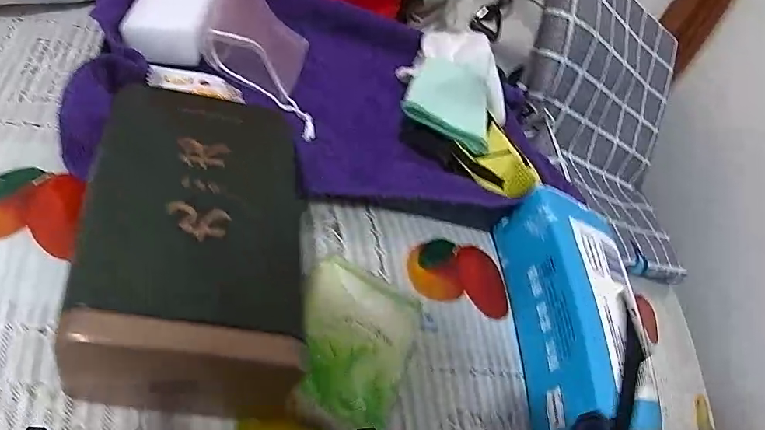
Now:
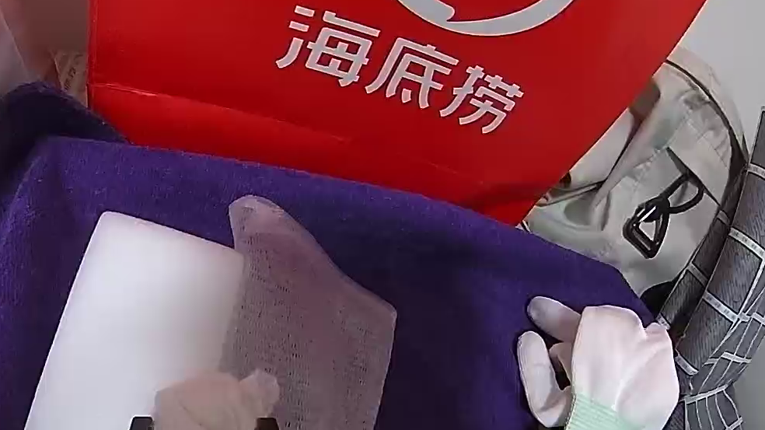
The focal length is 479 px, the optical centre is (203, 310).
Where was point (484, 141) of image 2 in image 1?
out of view
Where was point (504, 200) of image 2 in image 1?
[373, 0]
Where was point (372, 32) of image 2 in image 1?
out of view
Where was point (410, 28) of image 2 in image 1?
out of view
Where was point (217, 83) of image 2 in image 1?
out of view
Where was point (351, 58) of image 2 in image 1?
out of view
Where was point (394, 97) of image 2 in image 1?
out of view
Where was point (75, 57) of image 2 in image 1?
out of view
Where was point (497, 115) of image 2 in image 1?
out of view
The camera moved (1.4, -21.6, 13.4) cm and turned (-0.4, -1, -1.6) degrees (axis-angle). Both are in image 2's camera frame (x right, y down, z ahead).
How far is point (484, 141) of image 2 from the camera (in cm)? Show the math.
Match in image 1: out of view, so can't triangulate
Depth ~ 16.5 cm
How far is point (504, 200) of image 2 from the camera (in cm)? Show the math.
Match in image 1: (373, 0)
Lens distortion: too large to triangulate
Depth ~ 19.6 cm
